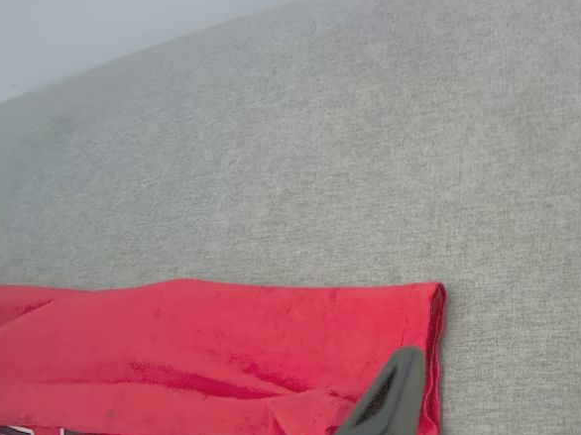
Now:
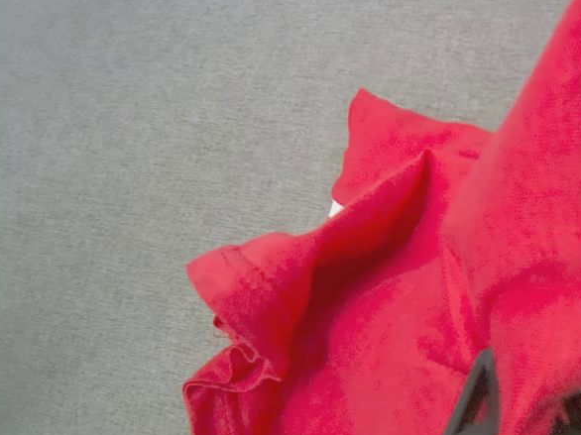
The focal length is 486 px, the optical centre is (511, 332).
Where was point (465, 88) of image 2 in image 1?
[337, 151]
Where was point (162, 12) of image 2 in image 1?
[84, 152]
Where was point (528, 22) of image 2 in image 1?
[387, 86]
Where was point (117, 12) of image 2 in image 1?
[48, 161]
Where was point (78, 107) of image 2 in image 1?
[15, 246]
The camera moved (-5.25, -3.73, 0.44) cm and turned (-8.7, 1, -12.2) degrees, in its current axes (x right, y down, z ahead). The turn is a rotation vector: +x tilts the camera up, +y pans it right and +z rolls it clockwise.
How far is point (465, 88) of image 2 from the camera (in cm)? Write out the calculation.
Match in image 1: (337, 151)
Lens distortion: small
Corrected for the turn = (337, 151) rotated by (8.7, -1, 12.2) degrees = (367, 23)
Parallax in x = 367 - 465 = -98 px
Pixels from centre = 367 - 511 = -144 px
Depth = (focal length * move right - pixels from centre * move ahead) / parallax = (486 * (-5.25) - (-144) * 0.44) / (-98) = (-2551.5 - (-63.36)) / (-98) = -2488.14 / (-98) = 25.4 cm
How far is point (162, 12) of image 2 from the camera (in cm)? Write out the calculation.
Match in image 1: (84, 152)
Lens distortion: too large to triangulate
Depth: about 32.0 cm
